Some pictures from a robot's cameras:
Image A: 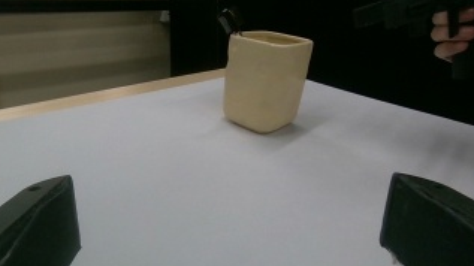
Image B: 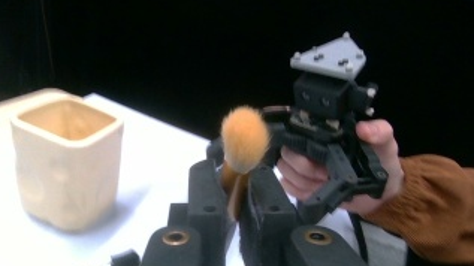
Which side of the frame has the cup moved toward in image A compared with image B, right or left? Right
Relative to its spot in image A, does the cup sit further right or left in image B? Left
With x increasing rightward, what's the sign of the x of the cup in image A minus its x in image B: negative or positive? Positive
